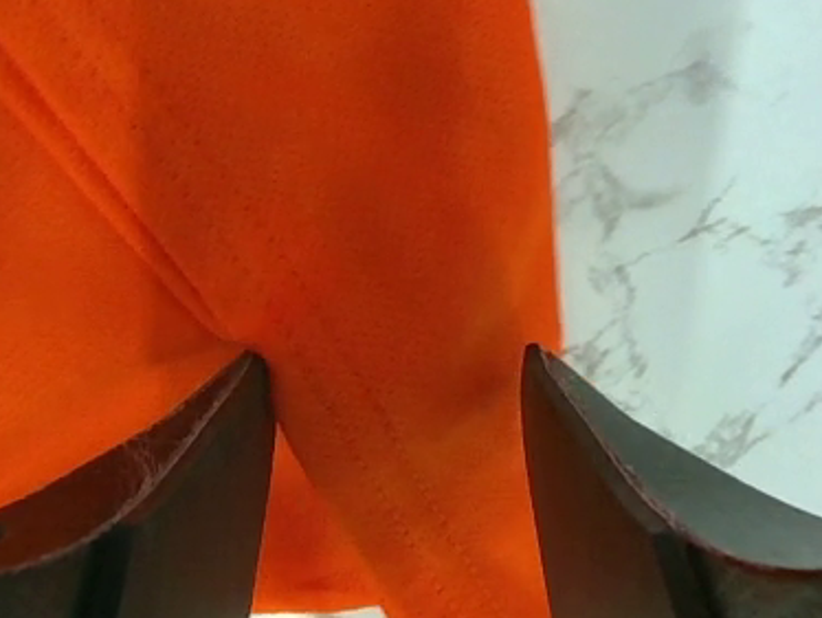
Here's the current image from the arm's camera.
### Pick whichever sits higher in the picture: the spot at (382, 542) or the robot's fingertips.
The robot's fingertips.

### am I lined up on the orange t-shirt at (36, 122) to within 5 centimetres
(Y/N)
N.

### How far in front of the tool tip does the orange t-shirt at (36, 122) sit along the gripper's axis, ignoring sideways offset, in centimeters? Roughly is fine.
2

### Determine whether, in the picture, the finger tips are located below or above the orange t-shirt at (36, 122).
Below.

